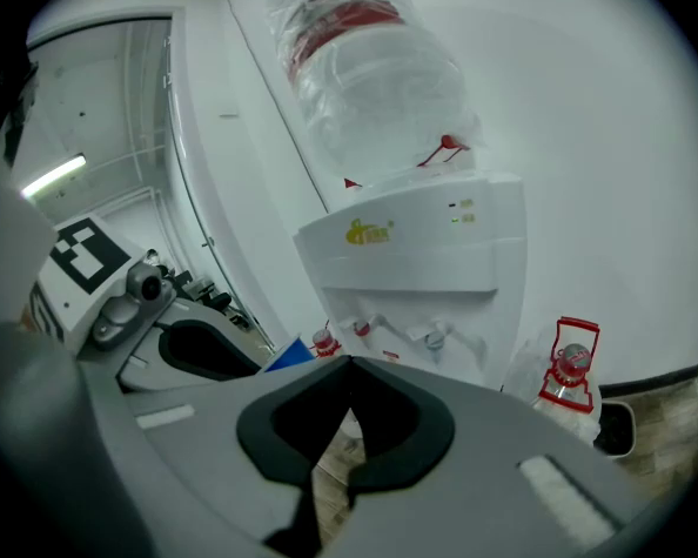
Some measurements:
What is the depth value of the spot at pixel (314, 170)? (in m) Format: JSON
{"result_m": 0.489}
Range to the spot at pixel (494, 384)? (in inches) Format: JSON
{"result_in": 7.6}
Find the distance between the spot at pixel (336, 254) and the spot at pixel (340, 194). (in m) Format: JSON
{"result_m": 0.330}
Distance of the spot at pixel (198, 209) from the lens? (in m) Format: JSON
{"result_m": 0.506}
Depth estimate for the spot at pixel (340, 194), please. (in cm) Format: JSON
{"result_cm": 48.3}
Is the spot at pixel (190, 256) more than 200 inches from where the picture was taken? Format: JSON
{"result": false}
